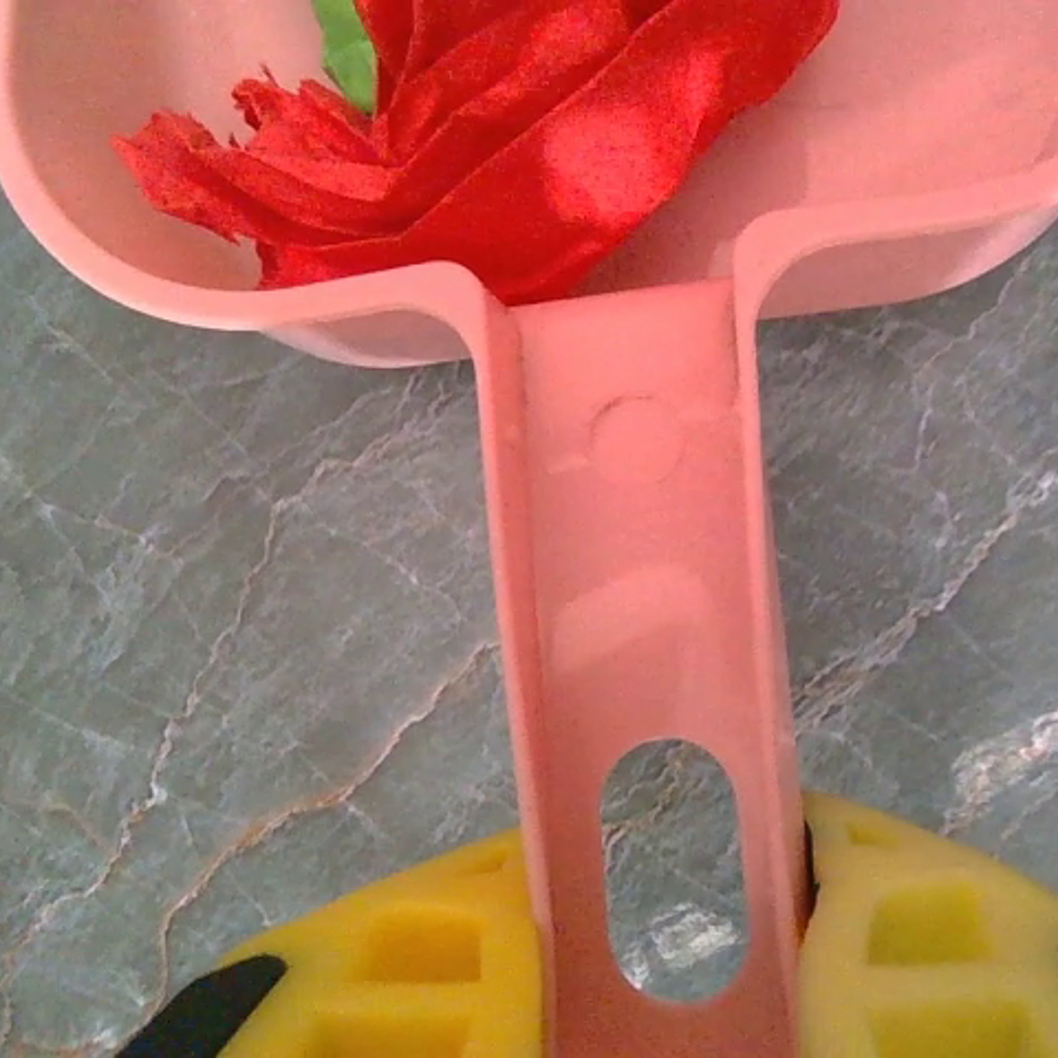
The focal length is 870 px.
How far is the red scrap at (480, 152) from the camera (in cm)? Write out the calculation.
Real size: about 6.5 cm
Edge pixels: (120, 152), (704, 152)
Size in pixels = 704 - 120 = 584 px
Distance from the camera = focal length * real size / size in pixels = 870 * 6.5 / 584 = 9.7 cm
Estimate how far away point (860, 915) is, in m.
0.067
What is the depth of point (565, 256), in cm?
10.0
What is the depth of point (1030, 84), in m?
0.110
